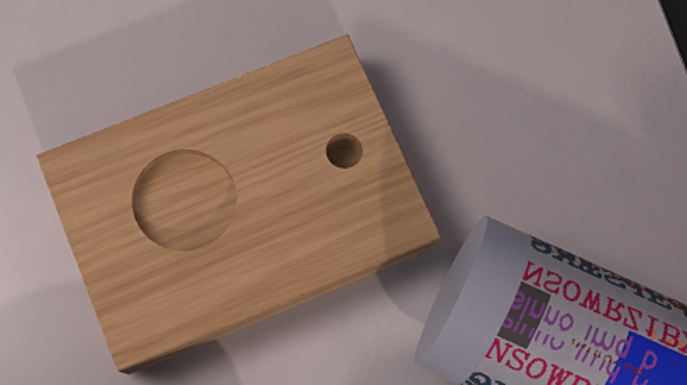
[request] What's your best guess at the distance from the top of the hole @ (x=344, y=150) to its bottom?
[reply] approx. 13 millimeters
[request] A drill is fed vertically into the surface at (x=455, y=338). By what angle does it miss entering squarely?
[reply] approx. 40°
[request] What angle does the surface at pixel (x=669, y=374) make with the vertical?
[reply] approx. 86°
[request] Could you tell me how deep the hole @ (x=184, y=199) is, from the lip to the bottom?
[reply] approx. 5 millimeters
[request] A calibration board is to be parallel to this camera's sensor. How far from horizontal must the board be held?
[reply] approx. 16°
